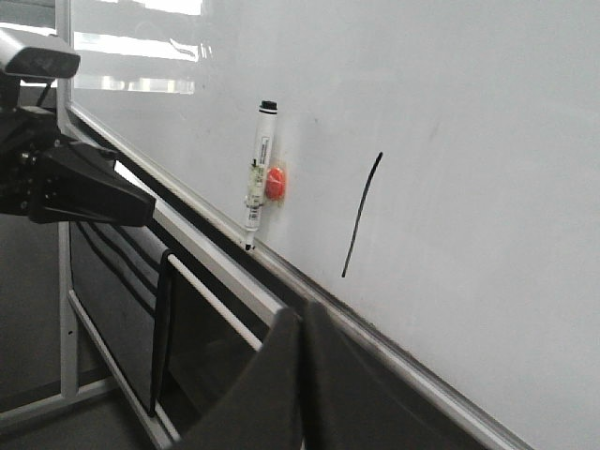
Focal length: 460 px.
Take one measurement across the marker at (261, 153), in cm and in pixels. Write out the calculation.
Real span: about 13.6 cm
Edge pixels: (247, 250), (269, 101)
Span in the image = sqrt((269 - 247)^2 + (250 - 101)^2) = 151 px
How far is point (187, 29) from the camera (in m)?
0.50
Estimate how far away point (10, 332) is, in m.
1.02
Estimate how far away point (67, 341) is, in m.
1.09
